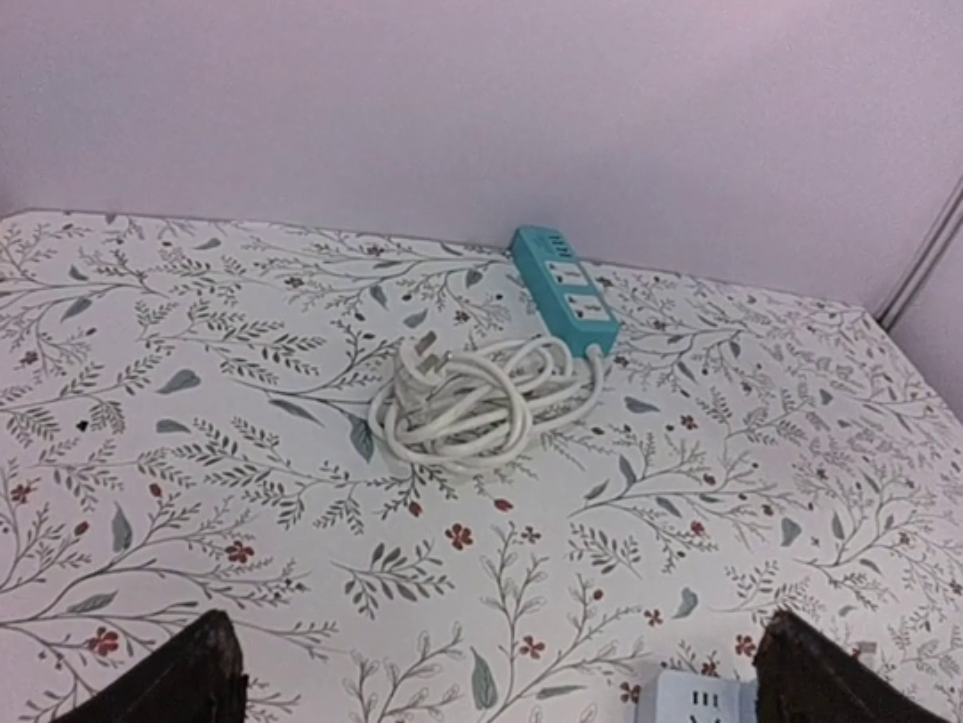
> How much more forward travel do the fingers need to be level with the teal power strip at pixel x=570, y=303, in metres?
approx. 0.423 m
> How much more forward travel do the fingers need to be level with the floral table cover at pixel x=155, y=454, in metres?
approx. 0.202 m
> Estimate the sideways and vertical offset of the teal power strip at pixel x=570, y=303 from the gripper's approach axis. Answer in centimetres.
6.1 cm right, 10.0 cm down
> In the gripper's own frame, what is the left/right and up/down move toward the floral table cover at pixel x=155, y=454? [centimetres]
20.6 cm left, 11.0 cm down
